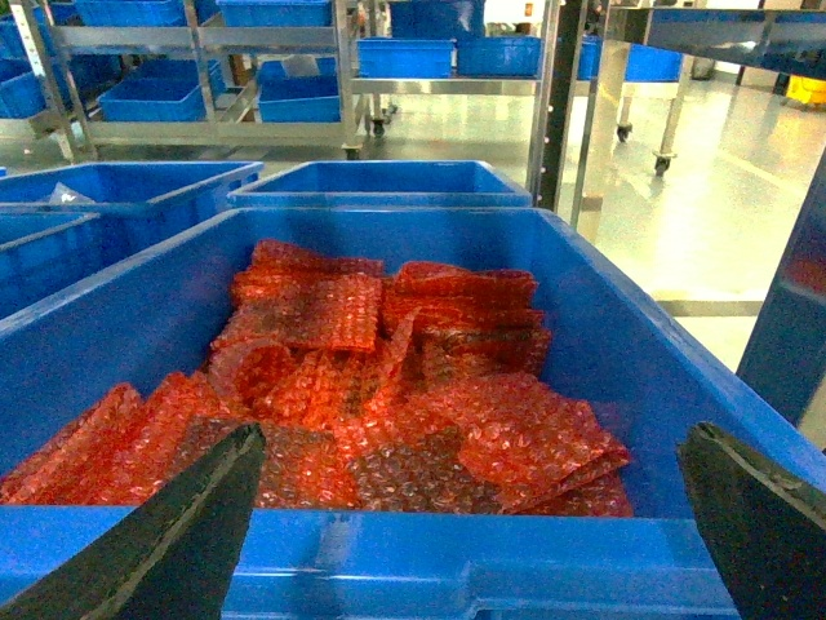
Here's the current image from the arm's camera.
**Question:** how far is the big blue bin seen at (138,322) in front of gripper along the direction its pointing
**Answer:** ~23.2cm

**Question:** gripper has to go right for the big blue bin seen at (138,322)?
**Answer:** no

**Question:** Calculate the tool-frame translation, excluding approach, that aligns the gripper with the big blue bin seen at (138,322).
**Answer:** left by 21.1cm; down by 11.3cm

